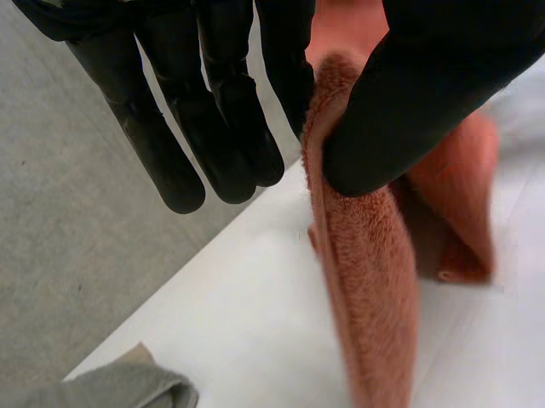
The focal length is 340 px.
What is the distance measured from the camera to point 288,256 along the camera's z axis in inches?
17.67

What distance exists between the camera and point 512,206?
11.51 inches

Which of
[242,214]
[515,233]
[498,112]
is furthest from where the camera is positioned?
[242,214]

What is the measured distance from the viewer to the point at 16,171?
1.753 ft

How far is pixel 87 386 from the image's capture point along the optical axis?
0.328 metres

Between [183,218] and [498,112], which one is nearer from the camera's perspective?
[498,112]

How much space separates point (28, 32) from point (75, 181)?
253mm

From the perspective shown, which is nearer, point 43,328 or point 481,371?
point 481,371

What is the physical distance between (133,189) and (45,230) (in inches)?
6.17

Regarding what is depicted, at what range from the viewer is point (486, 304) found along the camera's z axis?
234mm

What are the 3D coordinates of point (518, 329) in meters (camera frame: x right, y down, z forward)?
(0.155, 0.078, 0.209)

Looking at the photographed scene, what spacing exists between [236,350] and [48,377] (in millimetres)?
415

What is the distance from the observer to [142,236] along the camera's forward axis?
638 mm

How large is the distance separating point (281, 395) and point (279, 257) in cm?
20.7

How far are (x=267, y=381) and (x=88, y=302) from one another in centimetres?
43.7

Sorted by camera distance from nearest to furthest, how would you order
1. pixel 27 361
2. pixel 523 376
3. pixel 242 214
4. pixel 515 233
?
pixel 523 376 < pixel 515 233 < pixel 27 361 < pixel 242 214

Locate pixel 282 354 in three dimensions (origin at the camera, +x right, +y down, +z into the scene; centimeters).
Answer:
(0.8, 13.6, 30.6)

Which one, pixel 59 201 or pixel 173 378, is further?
pixel 59 201

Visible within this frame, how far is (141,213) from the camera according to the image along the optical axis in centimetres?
63.9

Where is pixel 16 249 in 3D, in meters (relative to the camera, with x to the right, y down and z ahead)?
(-0.412, 0.069, 0.532)

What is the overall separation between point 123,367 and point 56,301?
1.005 feet

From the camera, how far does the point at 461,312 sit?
23.9cm

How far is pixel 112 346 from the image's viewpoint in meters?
0.551
